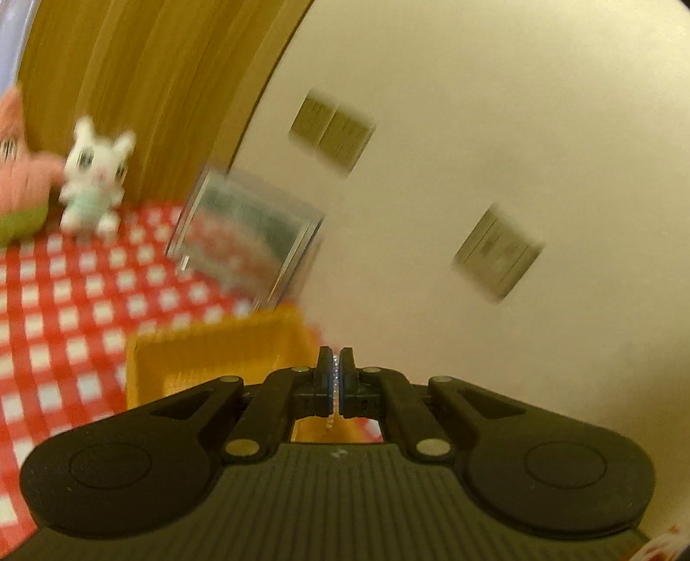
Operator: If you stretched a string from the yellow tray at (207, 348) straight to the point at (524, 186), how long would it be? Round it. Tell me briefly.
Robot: I get 41 cm.
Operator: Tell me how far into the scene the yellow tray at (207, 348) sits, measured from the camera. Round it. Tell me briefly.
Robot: I'd estimate 34 cm.
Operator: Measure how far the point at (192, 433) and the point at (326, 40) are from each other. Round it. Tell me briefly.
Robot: Estimated: 62 cm.
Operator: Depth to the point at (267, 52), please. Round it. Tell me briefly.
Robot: That's 52 cm.
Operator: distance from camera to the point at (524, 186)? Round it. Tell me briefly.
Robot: Depth: 33 cm.
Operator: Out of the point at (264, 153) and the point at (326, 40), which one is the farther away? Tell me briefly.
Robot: The point at (264, 153) is deeper.
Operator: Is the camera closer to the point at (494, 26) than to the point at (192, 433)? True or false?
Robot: false
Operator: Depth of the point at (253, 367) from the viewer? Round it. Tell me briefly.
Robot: Depth: 38 cm.
